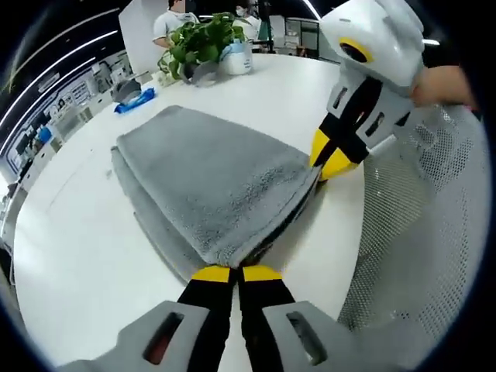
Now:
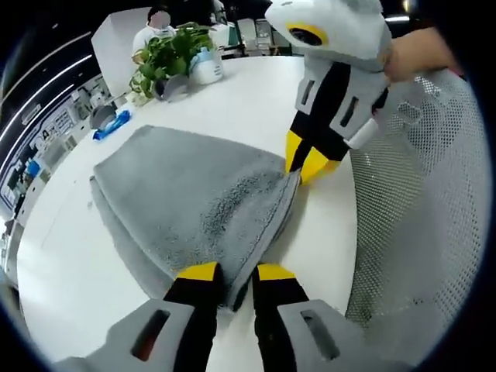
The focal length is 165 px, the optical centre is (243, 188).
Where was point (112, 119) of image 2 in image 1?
[137, 95]
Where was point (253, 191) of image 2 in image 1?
[278, 179]
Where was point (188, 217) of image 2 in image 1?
[214, 195]
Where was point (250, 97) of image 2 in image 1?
[278, 94]
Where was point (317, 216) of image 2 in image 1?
[330, 213]
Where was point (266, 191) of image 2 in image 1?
[290, 180]
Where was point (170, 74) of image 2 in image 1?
[201, 59]
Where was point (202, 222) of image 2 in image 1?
[231, 201]
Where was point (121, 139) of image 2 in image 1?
[146, 115]
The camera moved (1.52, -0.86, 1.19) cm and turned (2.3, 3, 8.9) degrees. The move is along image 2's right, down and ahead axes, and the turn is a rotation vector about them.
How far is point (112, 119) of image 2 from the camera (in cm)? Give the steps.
Match in image 1: (137, 95)
Lens distortion: too large to triangulate
Estimated depth ~ 41.7 cm
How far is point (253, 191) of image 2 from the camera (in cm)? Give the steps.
Match in image 1: (278, 179)
Lens distortion: small
Without the rotation = (278, 179) rotated by (-2.3, -3, -8.9) degrees = (268, 181)
Shift in x = 268 - 253 = 15 px
Pixels from centre = 268 - 243 = 25 px
Depth = (focal length * move right - pixels from centre * move ahead) / shift = (165 * 1.52 - 25 * 1.19) / 15 = (250.8 - 29.75) / 15 = 221.05 / 15 = 14.7 cm
